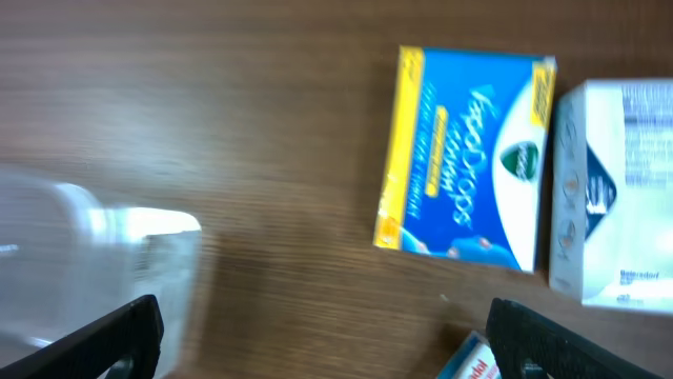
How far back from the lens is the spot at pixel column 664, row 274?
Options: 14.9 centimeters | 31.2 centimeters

14.9 centimeters

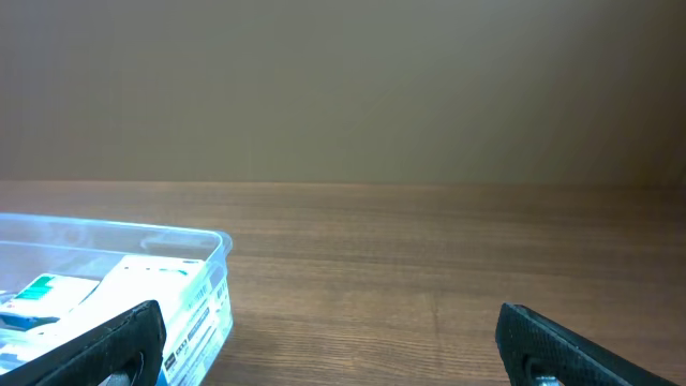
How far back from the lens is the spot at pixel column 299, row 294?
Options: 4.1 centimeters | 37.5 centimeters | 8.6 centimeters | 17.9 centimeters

37.5 centimeters

